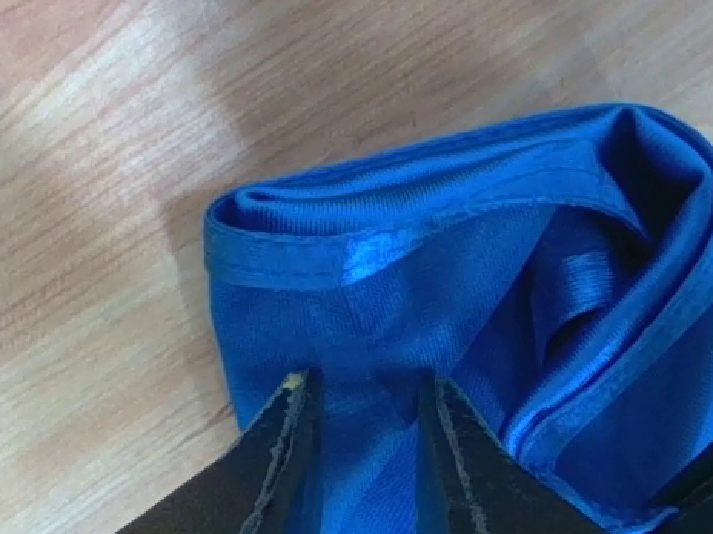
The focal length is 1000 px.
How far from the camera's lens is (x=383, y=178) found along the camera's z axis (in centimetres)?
15.1

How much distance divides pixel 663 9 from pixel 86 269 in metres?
0.107

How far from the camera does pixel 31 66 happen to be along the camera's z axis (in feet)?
0.464

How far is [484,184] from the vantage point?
149 mm

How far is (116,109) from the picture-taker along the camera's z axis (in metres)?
0.147

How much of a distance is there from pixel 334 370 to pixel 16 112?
0.193ft

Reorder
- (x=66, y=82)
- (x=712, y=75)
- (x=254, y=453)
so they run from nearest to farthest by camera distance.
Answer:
(x=254, y=453) < (x=66, y=82) < (x=712, y=75)

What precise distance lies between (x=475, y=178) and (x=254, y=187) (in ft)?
0.108

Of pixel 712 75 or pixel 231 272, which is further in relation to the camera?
pixel 712 75

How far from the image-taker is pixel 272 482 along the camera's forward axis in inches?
4.00

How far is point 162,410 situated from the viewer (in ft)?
0.525

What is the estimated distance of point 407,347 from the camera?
15.0cm

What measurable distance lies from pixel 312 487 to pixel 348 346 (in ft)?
0.072

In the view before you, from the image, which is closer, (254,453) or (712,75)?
(254,453)

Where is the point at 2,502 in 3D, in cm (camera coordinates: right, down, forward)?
(-5.5, 3.7, 15.5)

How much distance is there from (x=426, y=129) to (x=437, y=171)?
0.046 ft

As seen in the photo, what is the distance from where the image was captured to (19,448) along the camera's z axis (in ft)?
0.504

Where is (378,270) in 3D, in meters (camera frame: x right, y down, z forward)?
(0.003, 0.001, 0.145)

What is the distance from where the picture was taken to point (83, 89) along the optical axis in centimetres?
14.4

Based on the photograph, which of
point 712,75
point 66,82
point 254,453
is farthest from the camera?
point 712,75

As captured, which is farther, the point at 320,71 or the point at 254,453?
the point at 320,71

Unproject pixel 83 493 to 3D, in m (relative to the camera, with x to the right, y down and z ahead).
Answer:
(-0.043, 0.036, 0.159)

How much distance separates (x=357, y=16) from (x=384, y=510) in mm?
78
